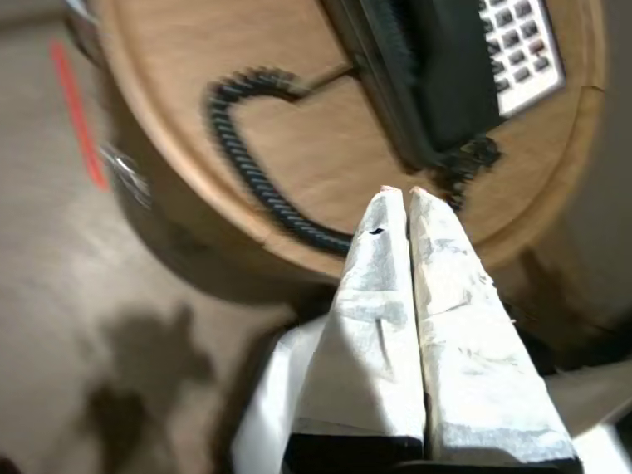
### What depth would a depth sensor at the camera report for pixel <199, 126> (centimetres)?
around 32.8 cm

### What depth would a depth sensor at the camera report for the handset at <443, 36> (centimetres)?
around 30.4 cm

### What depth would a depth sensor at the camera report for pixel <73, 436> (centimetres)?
around 83.8 cm

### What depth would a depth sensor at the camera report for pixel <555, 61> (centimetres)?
around 37.2 cm

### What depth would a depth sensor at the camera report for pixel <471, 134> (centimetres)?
around 34.7 cm

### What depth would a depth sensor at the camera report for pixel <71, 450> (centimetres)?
around 83.5 cm

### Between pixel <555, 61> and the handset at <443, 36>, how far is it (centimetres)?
around 12.0 cm

